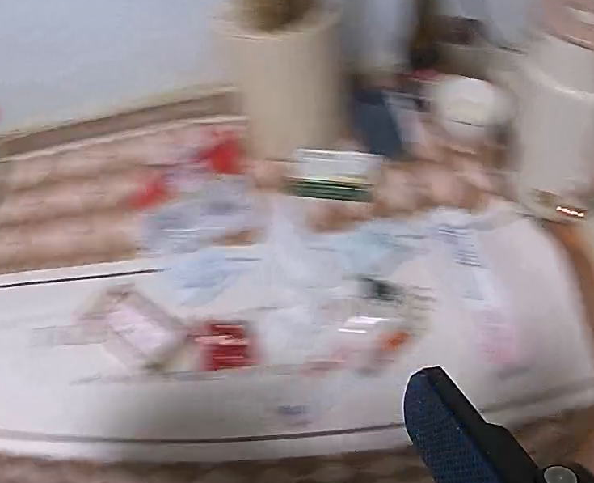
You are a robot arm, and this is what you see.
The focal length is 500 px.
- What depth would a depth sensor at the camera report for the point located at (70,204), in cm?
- 72 centimetres.
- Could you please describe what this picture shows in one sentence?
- A blurry view of a cluttered tabletop shows small packets and boxes scattered on a white surface, with a tall cream container and other items behind them and a dark gripper finger at the lower right.
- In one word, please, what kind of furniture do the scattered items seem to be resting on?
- Table
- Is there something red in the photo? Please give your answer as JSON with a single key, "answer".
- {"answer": "yes"}
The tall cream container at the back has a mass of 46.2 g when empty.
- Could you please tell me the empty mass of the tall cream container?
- The tall cream container has an empty mass of 46.2 g.
